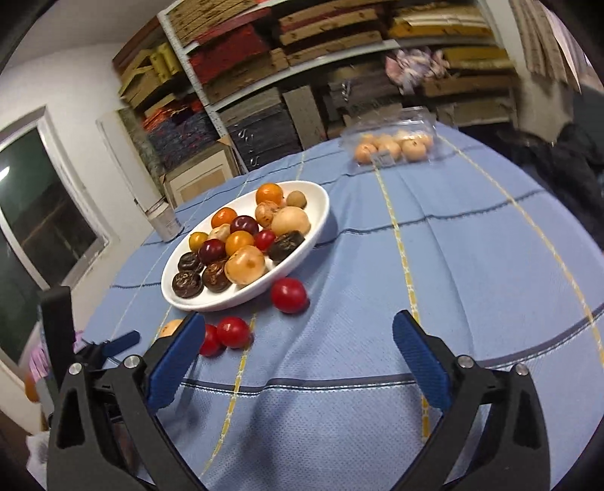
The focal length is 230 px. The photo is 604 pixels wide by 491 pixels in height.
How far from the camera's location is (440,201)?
239 mm

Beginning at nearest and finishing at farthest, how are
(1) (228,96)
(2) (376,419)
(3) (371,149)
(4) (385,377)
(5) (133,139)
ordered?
(2) (376,419), (4) (385,377), (3) (371,149), (1) (228,96), (5) (133,139)

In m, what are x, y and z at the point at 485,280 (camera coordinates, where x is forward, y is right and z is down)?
(0.145, 0.156, 0.026)

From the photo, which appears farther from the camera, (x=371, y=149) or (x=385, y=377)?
(x=371, y=149)

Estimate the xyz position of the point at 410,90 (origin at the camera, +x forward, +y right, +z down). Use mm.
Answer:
(871, 565, -797)

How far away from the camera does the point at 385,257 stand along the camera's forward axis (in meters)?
0.216

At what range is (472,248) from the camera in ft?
0.569

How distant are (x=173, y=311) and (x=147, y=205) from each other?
1.484m

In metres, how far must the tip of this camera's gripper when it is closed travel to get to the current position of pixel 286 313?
0.088

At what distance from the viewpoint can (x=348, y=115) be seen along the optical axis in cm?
112.5

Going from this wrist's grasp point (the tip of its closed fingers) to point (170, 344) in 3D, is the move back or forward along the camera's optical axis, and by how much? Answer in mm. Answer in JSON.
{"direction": "back", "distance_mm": 51}

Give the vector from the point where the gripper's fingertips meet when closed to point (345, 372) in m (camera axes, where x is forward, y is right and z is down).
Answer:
(0.019, 0.033, 0.053)

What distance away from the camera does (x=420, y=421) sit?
0.323ft

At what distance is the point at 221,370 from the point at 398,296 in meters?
0.171

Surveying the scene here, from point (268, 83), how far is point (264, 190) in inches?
43.40

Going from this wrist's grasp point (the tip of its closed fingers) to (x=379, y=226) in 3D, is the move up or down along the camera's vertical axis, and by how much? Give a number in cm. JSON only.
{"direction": "up", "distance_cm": 6.1}

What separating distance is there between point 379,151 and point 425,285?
275 millimetres

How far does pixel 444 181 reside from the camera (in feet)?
0.872

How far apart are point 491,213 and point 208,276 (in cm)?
33.3

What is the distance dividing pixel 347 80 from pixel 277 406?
4.486ft

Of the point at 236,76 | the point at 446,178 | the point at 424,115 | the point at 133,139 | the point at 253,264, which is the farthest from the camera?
the point at 133,139

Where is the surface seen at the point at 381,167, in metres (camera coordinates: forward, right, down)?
(0.362, 0.143, -0.139)

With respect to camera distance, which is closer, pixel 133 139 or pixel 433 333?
pixel 433 333

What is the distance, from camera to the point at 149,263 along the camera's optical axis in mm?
455

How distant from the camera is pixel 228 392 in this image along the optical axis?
166mm

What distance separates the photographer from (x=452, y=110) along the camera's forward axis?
867 mm

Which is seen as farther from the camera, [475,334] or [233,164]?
[233,164]
